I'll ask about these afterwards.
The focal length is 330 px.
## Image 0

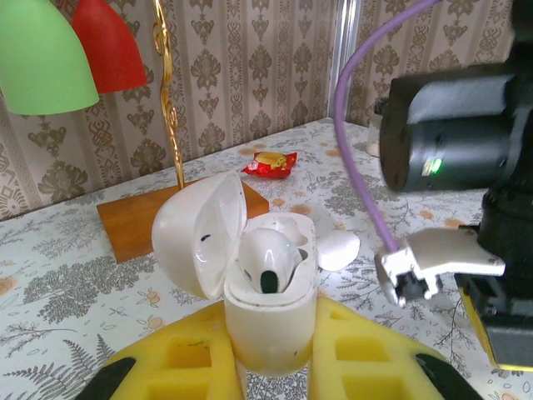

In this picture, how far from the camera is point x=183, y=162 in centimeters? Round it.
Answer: 64 cm
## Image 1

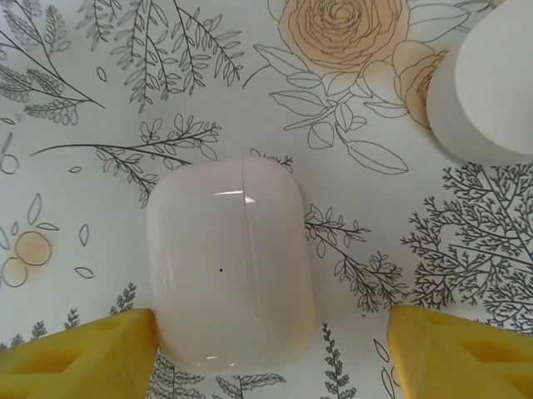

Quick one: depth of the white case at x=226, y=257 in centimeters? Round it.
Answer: 9 cm
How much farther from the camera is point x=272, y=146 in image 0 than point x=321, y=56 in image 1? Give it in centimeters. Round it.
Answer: 60 cm
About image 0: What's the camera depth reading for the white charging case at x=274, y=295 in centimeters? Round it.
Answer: 6 cm
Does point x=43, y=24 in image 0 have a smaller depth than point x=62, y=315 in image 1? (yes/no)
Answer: No
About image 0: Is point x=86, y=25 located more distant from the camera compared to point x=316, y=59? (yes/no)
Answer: No
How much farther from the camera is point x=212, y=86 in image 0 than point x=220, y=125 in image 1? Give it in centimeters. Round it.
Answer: 52 cm
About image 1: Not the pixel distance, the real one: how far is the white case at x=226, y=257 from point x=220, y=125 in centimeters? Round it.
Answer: 5 cm
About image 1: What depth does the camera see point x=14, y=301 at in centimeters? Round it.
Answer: 11 cm
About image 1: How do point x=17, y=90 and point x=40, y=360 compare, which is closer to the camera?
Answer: Point x=40, y=360
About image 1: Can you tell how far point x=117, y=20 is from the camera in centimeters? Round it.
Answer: 11 cm
